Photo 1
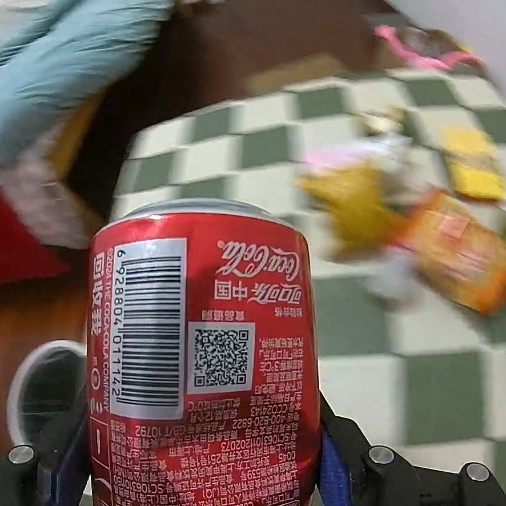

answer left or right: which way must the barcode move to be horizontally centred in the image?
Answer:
right
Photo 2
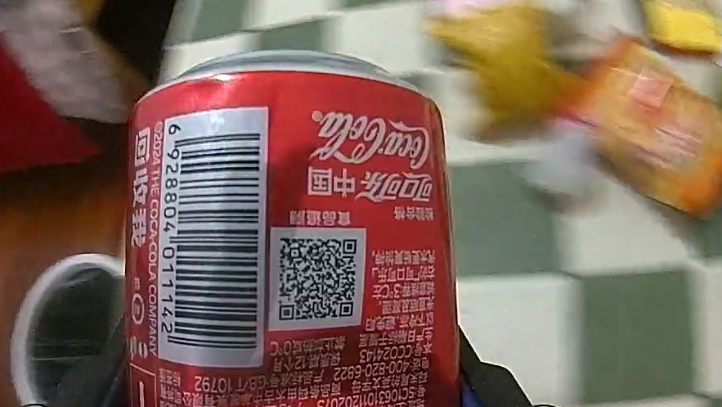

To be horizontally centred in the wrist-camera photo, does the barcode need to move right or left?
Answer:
right
